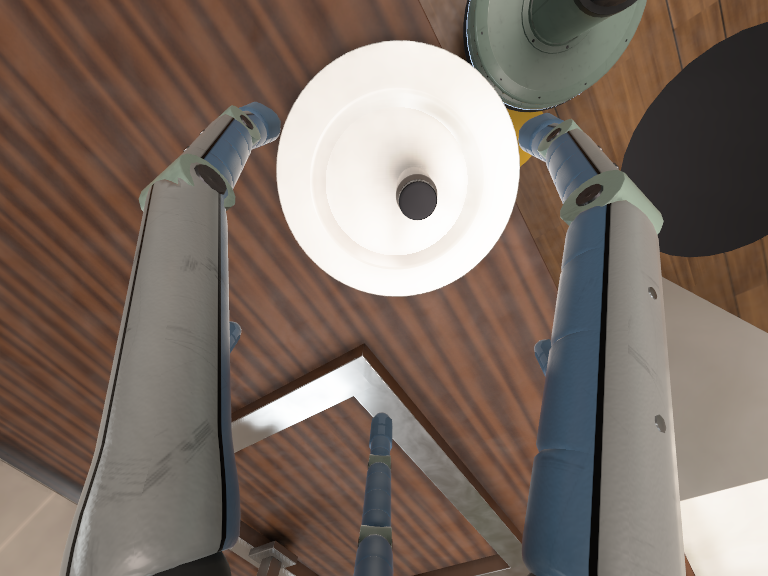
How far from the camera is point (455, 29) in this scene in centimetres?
102.7

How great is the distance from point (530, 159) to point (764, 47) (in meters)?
0.94

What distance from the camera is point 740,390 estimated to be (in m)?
0.81

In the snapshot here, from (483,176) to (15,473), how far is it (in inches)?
40.47

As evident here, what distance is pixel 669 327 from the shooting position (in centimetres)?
105.4

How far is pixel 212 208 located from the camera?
6.4 cm

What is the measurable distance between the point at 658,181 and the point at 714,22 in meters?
1.21

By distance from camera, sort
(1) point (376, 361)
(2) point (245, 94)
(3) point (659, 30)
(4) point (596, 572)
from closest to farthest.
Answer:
(4) point (596, 572) < (2) point (245, 94) < (1) point (376, 361) < (3) point (659, 30)

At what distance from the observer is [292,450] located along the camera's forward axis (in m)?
0.60

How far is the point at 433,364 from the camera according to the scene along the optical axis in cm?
49.1

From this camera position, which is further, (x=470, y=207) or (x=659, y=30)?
(x=659, y=30)

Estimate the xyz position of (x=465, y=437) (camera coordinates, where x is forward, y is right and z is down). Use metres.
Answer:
(0.560, 0.148, 0.272)

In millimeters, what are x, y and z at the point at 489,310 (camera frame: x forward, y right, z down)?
(443, 152, 32)

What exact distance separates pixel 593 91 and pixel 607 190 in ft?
4.60

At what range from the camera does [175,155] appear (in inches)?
14.69

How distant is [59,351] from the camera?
1.709 ft

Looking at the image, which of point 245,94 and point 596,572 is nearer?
point 596,572

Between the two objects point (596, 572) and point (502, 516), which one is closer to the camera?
point (596, 572)

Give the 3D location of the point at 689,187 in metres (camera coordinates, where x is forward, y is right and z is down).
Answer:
(0.358, 0.355, -0.117)

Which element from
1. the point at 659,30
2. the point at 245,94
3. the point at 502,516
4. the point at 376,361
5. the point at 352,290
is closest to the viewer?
the point at 245,94

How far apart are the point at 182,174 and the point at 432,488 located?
0.73 m

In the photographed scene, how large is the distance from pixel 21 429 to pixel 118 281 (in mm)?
473

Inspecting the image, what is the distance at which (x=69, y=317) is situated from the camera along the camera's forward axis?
1.603 ft
